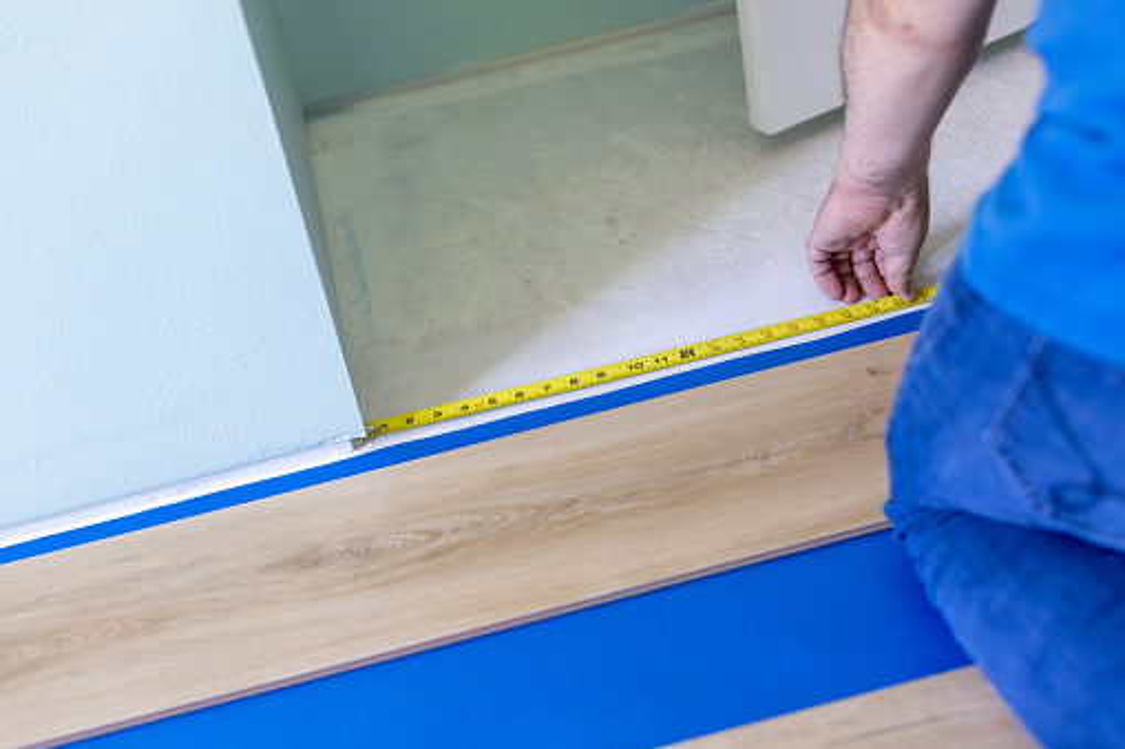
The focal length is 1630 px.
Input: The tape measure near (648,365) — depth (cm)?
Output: 149.6 cm
